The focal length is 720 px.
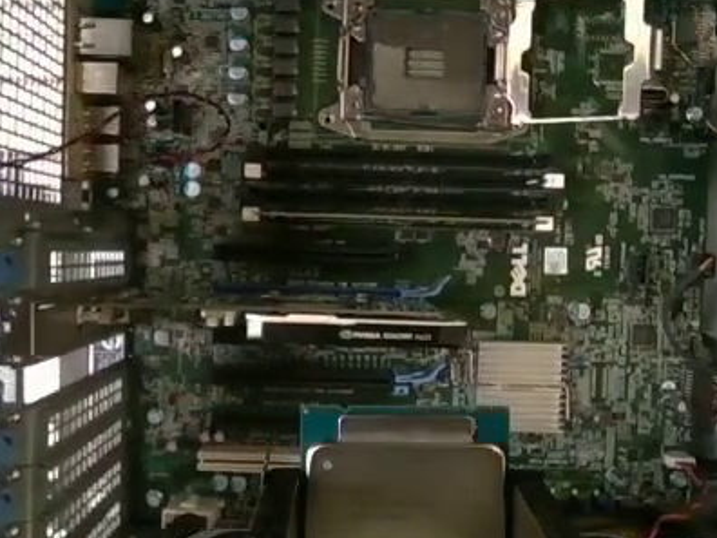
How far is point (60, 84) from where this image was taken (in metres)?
0.313

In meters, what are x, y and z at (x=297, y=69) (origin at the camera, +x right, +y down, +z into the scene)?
(-0.030, -0.098, 0.355)

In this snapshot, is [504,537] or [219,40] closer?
[504,537]

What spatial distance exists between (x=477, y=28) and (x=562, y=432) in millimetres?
206

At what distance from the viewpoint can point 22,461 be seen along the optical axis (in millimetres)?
249

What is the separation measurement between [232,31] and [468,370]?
0.205 metres

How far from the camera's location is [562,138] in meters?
0.358

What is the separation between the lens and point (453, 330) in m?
0.291

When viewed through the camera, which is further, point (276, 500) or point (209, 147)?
point (209, 147)

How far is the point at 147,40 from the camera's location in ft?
1.147

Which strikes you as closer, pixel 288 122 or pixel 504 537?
pixel 504 537

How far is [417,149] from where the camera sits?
35.6 centimetres

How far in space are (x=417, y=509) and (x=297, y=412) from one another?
21.0 centimetres

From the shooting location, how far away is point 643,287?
361 mm

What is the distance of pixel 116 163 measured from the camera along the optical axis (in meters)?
0.340

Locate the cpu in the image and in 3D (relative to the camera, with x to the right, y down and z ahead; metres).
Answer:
(402, 529), at (0.010, 0.056, 0.154)

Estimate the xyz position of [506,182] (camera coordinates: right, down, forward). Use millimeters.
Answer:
(73, -43, 353)

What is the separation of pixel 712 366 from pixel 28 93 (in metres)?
0.343
